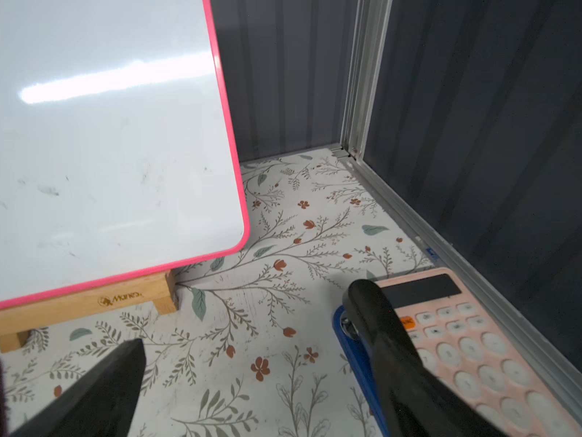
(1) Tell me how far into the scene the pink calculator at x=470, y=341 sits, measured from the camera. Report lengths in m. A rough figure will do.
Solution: 0.22 m
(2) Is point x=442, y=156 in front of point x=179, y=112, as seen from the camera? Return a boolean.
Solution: false
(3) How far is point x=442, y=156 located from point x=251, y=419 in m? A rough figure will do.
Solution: 0.37 m
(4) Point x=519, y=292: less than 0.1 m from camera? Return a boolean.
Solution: false
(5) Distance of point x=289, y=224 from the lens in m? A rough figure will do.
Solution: 0.33 m
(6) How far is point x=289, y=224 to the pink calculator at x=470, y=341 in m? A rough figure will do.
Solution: 0.20 m
